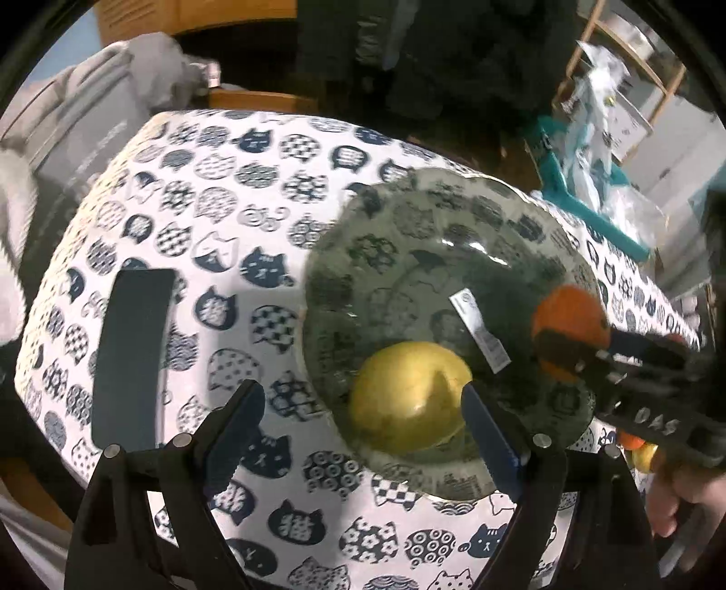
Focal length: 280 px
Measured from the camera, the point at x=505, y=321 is 22.0 centimeters away.
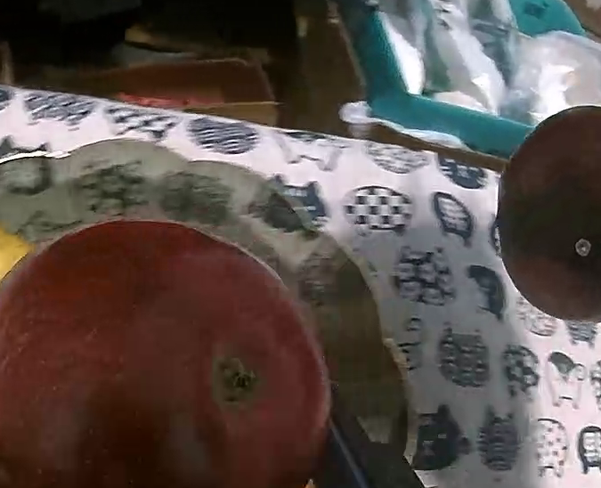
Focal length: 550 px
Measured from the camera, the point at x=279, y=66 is 67.3 centimeters away.
